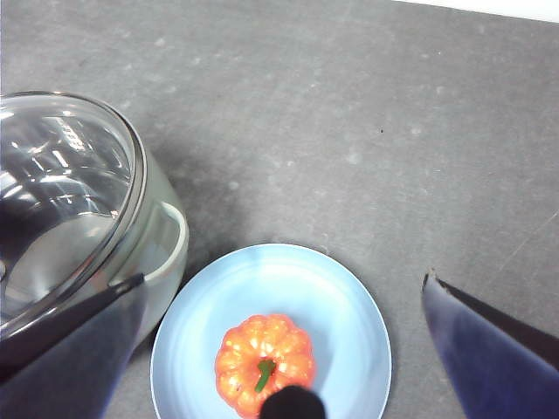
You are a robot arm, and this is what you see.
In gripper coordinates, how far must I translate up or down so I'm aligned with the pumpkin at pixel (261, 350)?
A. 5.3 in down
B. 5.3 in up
A. 5.3 in down
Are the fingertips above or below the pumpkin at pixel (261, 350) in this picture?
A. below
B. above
B. above
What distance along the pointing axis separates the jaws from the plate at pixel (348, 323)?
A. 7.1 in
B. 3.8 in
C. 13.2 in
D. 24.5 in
A. 7.1 in
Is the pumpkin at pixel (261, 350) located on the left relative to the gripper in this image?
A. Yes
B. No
A. Yes
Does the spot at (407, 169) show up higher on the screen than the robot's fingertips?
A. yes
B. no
A. yes
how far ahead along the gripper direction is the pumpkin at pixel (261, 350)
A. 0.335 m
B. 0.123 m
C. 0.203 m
B. 0.123 m
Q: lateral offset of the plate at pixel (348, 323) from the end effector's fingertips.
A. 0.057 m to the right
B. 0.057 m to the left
A. 0.057 m to the right
